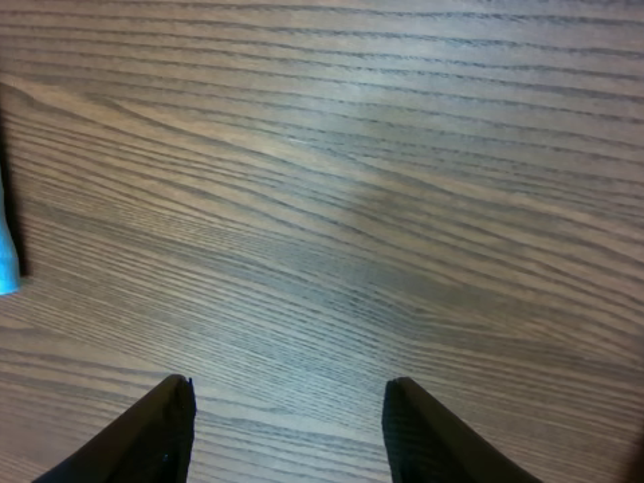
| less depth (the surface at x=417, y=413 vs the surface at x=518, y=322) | The surface at x=417, y=413. |
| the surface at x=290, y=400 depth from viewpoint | 27.3 cm. |
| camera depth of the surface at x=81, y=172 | 25.2 cm. |
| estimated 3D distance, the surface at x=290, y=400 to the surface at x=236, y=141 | 16.1 cm. |
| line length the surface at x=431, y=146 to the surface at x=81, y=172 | 20.3 cm. |
